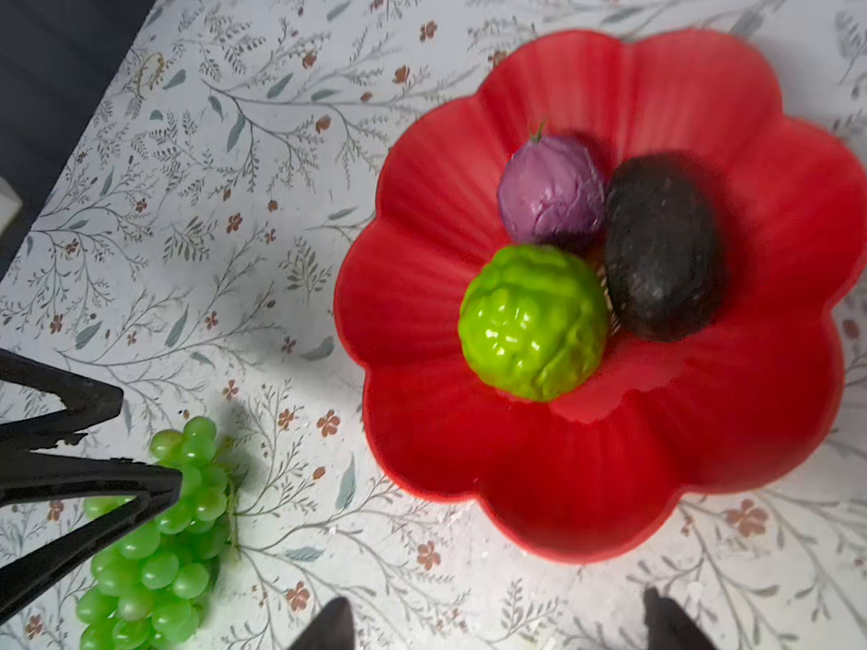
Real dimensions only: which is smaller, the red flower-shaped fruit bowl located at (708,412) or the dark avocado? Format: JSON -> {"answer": "dark avocado"}
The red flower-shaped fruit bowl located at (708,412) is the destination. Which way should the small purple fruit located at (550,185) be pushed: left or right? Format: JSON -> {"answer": "right"}
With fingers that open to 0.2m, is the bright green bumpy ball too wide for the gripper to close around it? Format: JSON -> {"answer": false}
